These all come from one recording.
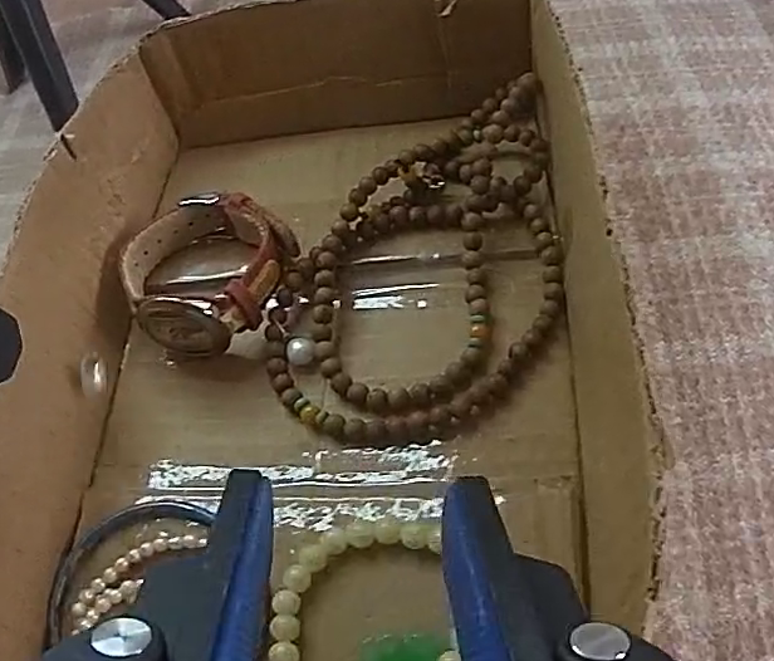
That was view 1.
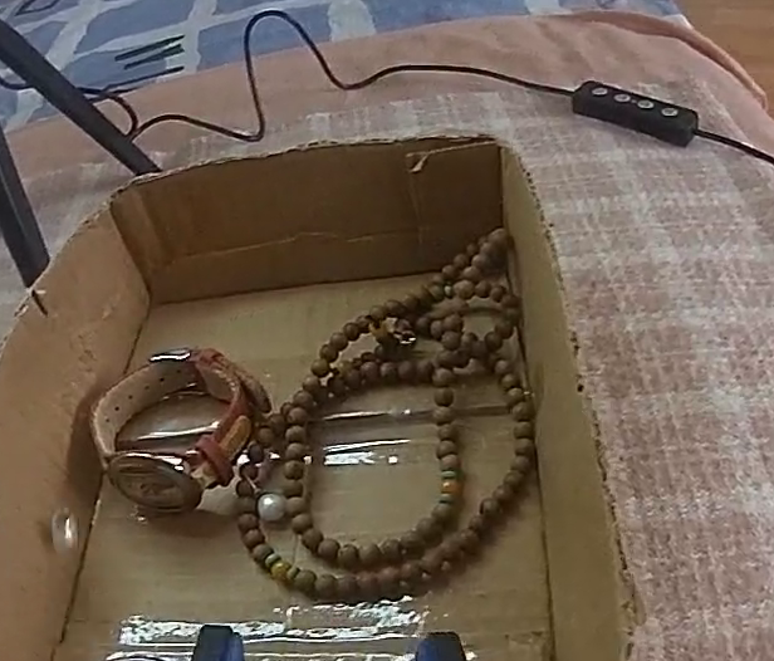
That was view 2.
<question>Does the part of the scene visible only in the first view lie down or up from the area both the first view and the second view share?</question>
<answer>down</answer>
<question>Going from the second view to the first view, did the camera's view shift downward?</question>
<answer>yes</answer>
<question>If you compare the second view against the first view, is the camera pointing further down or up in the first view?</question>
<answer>down</answer>
